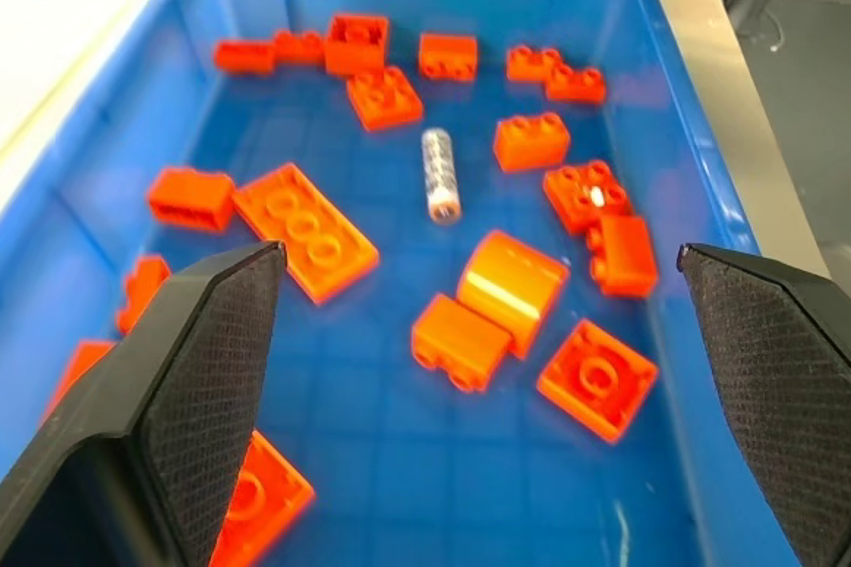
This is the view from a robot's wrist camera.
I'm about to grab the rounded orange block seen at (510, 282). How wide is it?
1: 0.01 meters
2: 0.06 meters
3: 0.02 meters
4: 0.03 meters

4

